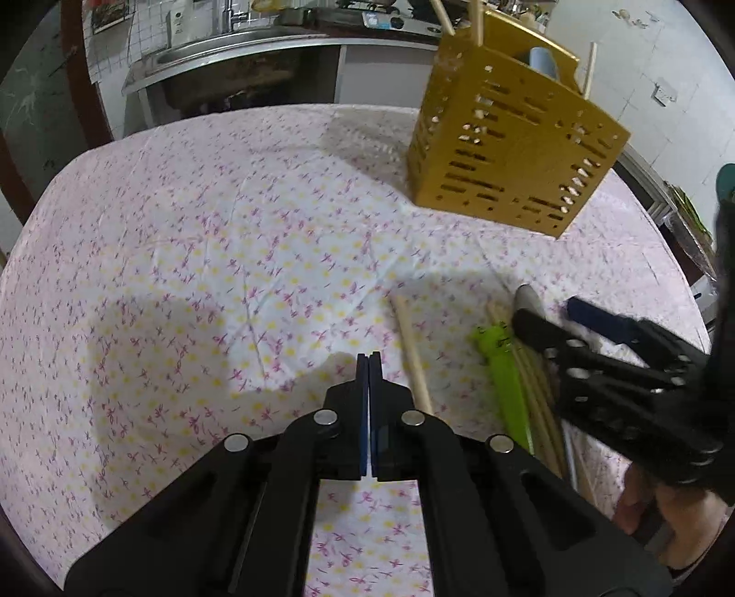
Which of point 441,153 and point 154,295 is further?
point 441,153

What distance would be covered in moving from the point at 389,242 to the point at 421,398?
97 millimetres

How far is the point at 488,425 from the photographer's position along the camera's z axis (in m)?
0.131

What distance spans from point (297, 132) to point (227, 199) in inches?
4.29

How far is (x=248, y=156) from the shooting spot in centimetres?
20.7

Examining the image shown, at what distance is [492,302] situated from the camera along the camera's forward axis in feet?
0.558

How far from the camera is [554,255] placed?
0.675 feet

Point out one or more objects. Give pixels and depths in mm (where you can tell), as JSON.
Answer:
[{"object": "lone wooden chopstick", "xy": [414, 358], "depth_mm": 143}, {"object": "green frog-headed utensil", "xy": [501, 368], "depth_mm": 140}, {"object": "sink", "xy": [239, 51]}, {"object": "yellow slotted utensil holder", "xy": [515, 147], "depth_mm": 154}]

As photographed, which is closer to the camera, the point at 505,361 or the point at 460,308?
the point at 505,361

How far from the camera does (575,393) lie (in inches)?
3.34

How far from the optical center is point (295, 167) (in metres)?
0.204

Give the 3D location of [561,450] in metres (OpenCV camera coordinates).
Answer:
(0.116, 0.094, 0.121)

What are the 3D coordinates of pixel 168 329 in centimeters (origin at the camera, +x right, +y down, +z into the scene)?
(-10.9, 2.0, 12.7)

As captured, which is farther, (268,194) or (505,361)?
(268,194)

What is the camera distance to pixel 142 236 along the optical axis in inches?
5.99

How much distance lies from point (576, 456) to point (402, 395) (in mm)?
137

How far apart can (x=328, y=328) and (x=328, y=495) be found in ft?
0.276

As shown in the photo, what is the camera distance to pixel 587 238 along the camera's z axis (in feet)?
0.775
